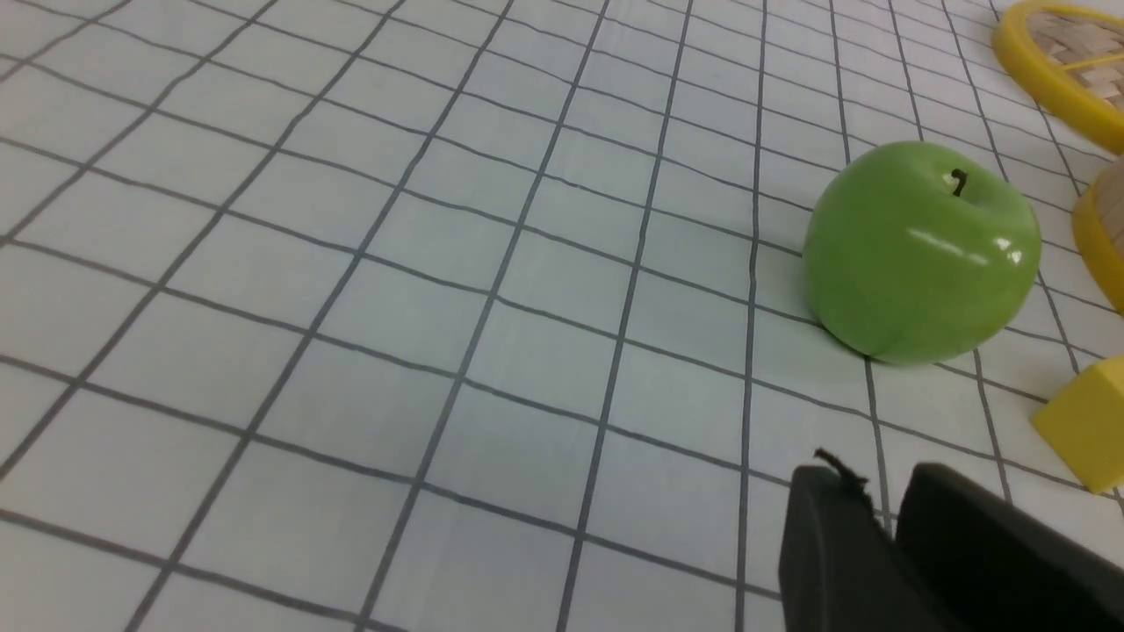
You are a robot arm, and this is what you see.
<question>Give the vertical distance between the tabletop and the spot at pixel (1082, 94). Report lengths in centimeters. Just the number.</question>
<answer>1.9</answer>
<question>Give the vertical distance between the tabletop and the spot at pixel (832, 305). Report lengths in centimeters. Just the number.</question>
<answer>2.0</answer>
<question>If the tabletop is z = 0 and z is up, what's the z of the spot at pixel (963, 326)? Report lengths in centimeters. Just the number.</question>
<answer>3.7</answer>
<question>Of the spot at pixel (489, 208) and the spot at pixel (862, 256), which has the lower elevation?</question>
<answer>spot at pixel (489, 208)</answer>
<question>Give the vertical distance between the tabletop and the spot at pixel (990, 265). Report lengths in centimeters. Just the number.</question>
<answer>6.0</answer>
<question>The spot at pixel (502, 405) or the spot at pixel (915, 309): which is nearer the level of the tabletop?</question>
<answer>spot at pixel (502, 405)</answer>
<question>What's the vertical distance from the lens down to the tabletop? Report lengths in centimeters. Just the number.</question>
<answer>20.4</answer>
